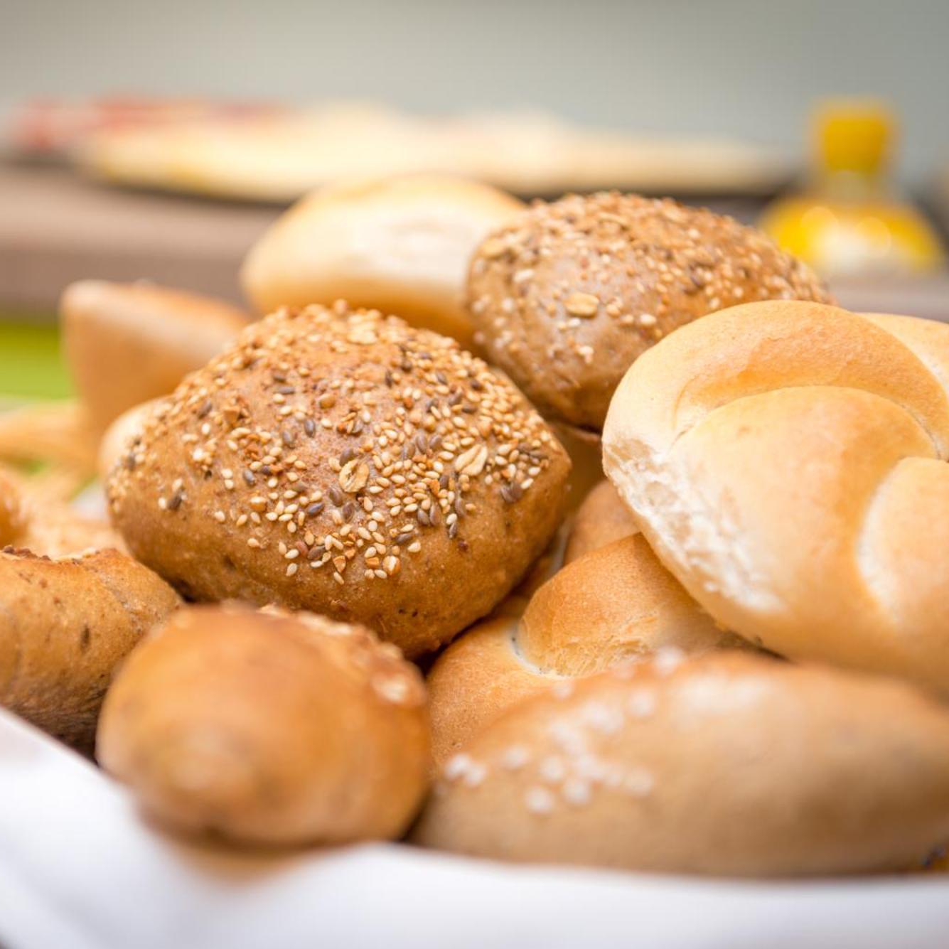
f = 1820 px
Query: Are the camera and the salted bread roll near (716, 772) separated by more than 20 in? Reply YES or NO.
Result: NO
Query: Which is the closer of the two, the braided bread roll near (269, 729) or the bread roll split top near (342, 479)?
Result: the braided bread roll
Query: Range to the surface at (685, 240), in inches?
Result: 18.8 in
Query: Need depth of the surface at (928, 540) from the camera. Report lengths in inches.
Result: 14.8 in
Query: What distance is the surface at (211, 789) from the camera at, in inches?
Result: 12.6 in
